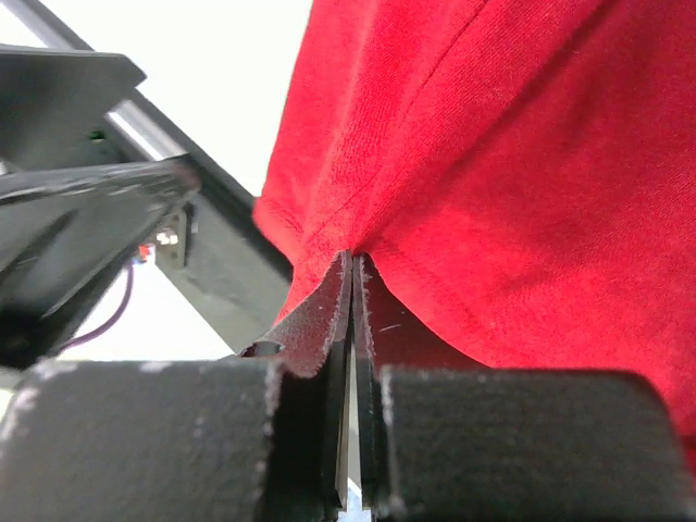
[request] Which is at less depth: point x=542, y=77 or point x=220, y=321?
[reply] point x=542, y=77
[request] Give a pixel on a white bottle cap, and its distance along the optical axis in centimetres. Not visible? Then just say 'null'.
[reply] null
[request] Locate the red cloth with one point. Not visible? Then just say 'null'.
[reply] x=522, y=164
